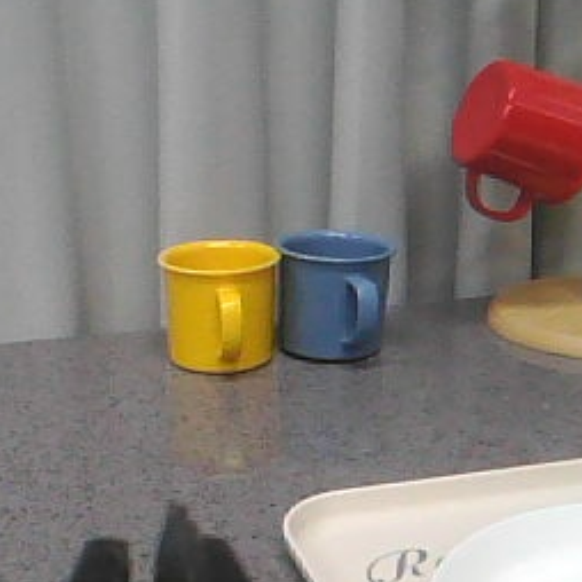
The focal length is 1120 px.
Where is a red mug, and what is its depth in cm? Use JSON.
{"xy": [535, 127], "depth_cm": 65.8}
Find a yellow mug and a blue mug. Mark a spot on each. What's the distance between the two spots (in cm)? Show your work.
Yellow mug: at (218, 280), depth ≈ 66.4 cm
Blue mug: at (335, 273), depth ≈ 67.8 cm
Gap across the image ≈ 7.1 cm
Depth gap = 67.8 - 66.4 = 1.4 cm
Straight-line distance = sqrt(gap across the image^2 + depth gap^2) = sqrt(7.1^2 + 1.4^2) = 7.2 cm
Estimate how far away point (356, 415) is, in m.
0.63
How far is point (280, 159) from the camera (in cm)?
77.8
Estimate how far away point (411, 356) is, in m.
0.71
